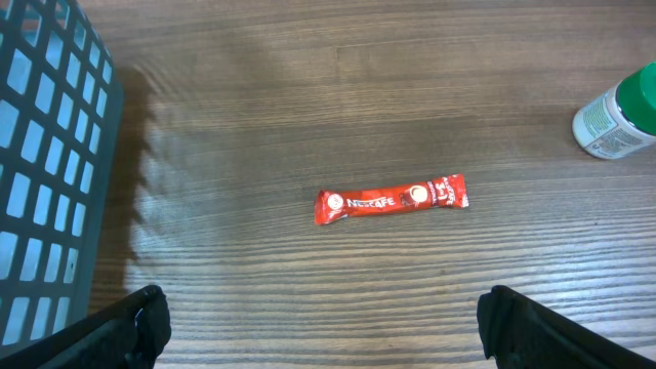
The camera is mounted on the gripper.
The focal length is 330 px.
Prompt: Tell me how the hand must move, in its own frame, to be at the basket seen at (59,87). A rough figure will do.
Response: Left: 197 mm, up: 31 mm and forward: 177 mm.

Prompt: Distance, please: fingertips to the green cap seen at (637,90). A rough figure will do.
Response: 360 mm.

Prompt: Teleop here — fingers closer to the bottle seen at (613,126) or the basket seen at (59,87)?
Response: The basket.

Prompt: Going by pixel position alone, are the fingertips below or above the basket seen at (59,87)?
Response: Below.

